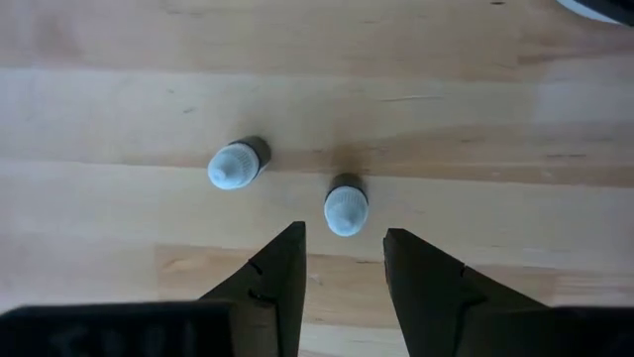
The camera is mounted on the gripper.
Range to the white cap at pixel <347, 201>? approx. 12.5 centimetres
